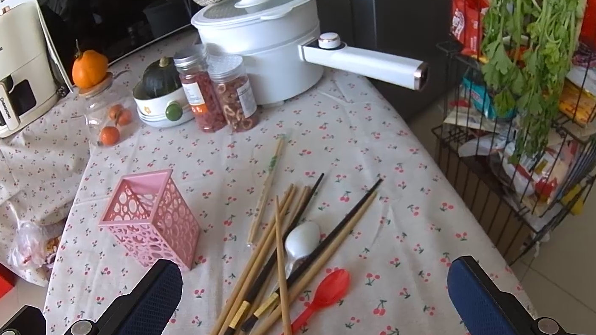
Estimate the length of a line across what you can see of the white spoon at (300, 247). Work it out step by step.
Physical size ≈ 3.1 cm
Endpoints: (288, 235), (307, 255)
Apparent size = √((307 − 288)² + (255 − 235)²) = 28 px
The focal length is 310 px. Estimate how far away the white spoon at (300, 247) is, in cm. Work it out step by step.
Distance = focal length × physical size ÷ apparent size = 310 × 3.1 ÷ 28 = 34.3 cm
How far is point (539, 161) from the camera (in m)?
0.385
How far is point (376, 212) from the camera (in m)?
0.371
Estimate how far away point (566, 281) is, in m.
0.522
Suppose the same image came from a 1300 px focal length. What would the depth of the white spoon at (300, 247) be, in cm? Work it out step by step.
Distance = focal length × physical size ÷ apparent size = 1300 × 3.1 ÷ 28 = 143.9 cm
